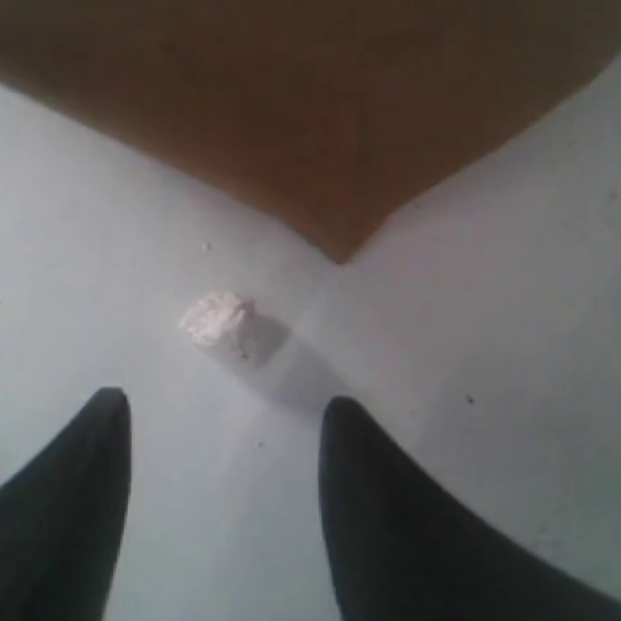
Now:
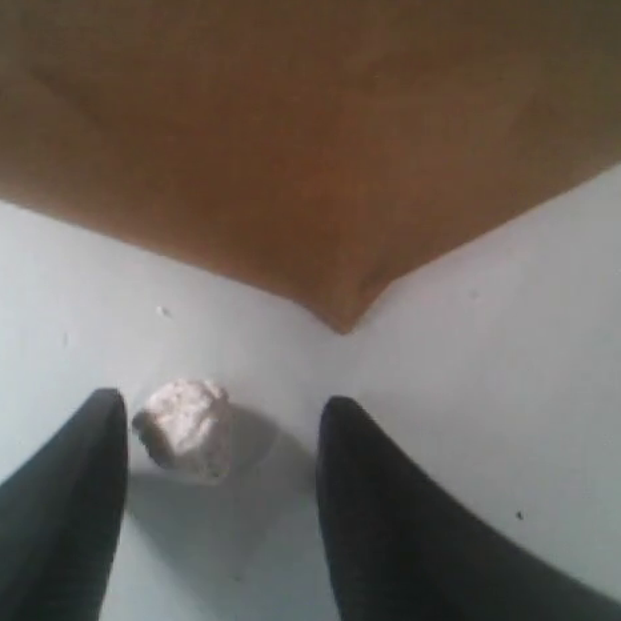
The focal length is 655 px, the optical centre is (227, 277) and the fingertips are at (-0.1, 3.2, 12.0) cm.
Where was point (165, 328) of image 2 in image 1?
[207, 258]
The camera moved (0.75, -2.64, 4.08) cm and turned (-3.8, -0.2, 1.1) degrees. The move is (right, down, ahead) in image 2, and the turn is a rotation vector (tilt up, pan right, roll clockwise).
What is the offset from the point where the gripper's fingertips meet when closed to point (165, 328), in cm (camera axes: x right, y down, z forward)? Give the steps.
Same point in image 1: (207, 258)
Lens distortion: small
Corrected for the turn = (207, 258) rotated by (3.8, 0.2, -1.1) degrees = (208, 215)
Parallax in y = 215 - 328 = -113 px
Pixels from centre = 215 - 277 = -62 px
Depth = (focal length * move down - pixels from centre * move ahead) / parallax = (655 * (-2.64) - (-62) * 4.08) / (-113) = (-1729.2 - (-252.96)) / (-113) = -1476.24 / (-113) = 13.1 cm
Right of the camera = (x - centre x) * depth / focal length = (165 - 227) * 13.1 / 655 = -1.2 cm
Down from the camera = (y - centre y) * depth / focal length = (328 - 277) * 13.1 / 655 = 1.0 cm
From the fingertips = (right, down, depth) - fingertips = (-1.2, 1.0, 13.1) - (-0.1, 3.2, 12.0) = (-1.1, -2.2, 1.1) cm
Between the fingers? no
